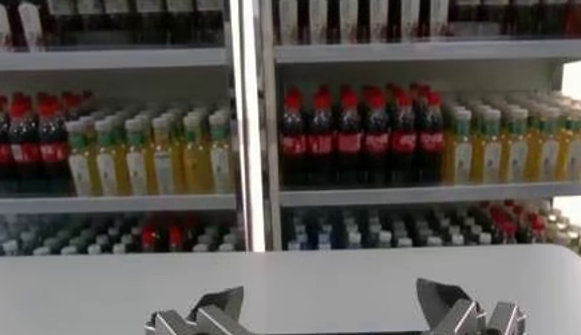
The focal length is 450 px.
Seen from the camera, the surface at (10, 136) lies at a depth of 1174 millimeters.
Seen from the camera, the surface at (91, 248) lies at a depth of 1214 millimeters.
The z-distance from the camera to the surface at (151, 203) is 1161 millimeters.
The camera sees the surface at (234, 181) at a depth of 1154 millimeters.
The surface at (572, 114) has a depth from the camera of 1093 millimeters.
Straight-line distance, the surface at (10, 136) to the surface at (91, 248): 346 millimeters.
